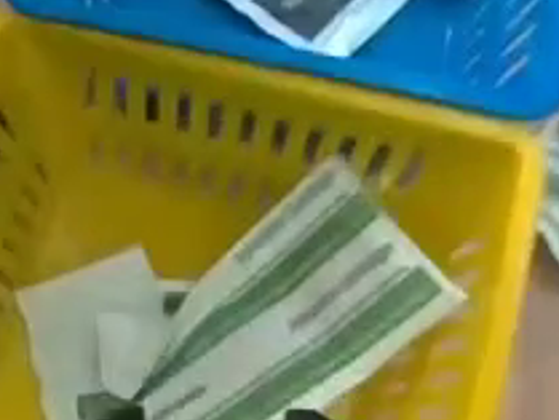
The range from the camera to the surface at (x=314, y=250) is 7.6 inches.
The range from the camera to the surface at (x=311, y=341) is 7.5 inches.
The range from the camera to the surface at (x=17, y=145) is 7.5 inches.
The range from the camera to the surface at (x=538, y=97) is 6.9 inches.
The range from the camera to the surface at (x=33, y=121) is 7.6 inches.
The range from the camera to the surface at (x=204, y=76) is 6.9 inches.
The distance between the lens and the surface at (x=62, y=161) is 8.4 inches.
